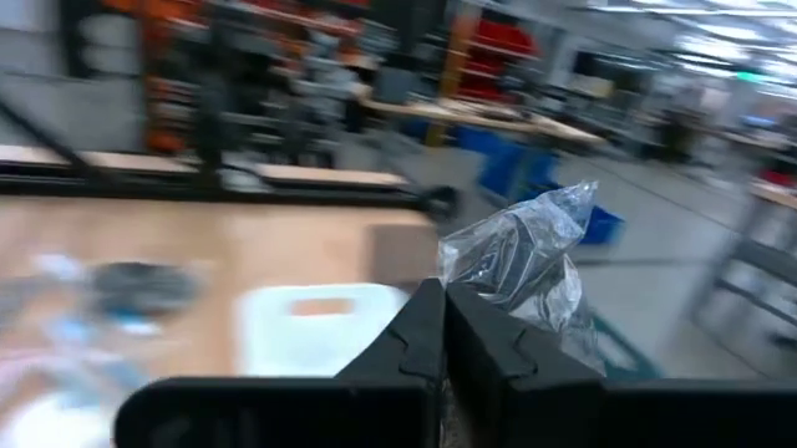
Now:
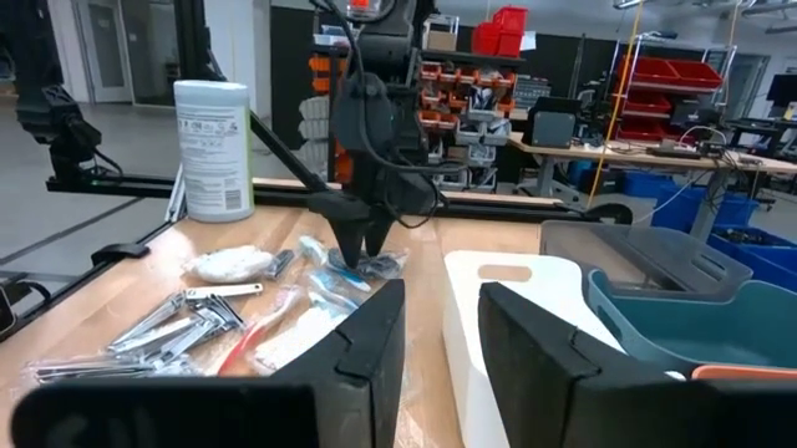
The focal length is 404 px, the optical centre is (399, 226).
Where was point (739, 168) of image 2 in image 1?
[544, 133]
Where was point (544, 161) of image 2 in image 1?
[389, 115]
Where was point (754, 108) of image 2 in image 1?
[555, 77]
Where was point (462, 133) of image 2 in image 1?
[302, 83]
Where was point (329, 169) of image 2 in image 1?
[138, 114]
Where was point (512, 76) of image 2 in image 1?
[357, 21]
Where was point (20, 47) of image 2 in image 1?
out of view
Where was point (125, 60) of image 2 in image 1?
out of view
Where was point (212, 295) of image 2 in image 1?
out of view
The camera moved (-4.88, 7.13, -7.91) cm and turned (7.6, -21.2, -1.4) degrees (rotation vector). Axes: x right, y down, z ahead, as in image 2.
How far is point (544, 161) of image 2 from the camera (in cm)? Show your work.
Match in image 1: (389, 115)
Lens distortion: small
Without the rotation = (389, 115) rotated by (-7.6, 21.2, 1.4) degrees = (545, 168)
Shift in y = 168 - 161 = 7 px, too small to triangulate
Depth by eye: about 291.7 cm
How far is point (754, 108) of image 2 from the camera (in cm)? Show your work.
Match in image 1: (555, 77)
Lens distortion: small
Without the rotation = (555, 77) rotated by (-7.6, 21.2, 1.4) degrees = (758, 113)
Shift in y = 113 - 108 = 5 px, too small to triangulate
Depth by eye: about 470.7 cm
